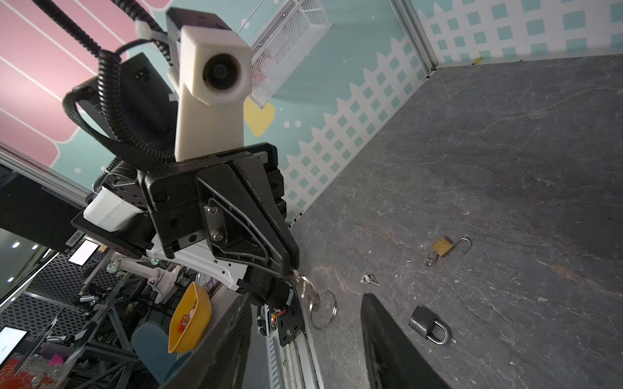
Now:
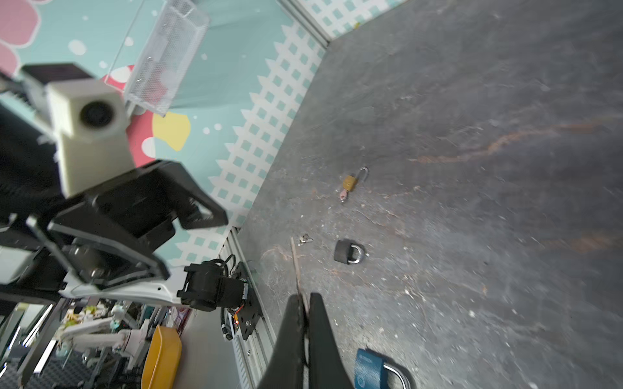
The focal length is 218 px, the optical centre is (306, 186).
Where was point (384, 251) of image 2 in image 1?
[480, 351]
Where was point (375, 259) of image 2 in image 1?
[465, 353]
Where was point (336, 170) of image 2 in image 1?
[425, 222]
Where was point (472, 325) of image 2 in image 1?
out of view
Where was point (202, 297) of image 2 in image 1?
[256, 291]
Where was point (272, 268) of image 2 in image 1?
[323, 289]
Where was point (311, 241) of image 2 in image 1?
[378, 286]
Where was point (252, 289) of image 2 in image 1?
[297, 299]
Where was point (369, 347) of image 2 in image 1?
out of view
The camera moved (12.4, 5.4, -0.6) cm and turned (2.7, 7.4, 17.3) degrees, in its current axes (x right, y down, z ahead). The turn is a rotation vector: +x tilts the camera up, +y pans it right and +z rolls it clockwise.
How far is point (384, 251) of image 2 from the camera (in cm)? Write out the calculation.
Same point in image 1: (480, 351)
Lens distortion: small, but non-square pixels can throw off triangulation
Estimated depth: about 30.1 cm
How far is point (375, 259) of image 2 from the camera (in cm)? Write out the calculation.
Same point in image 1: (465, 353)
Lens distortion: small, but non-square pixels can throw off triangulation
Estimated depth: about 30.8 cm
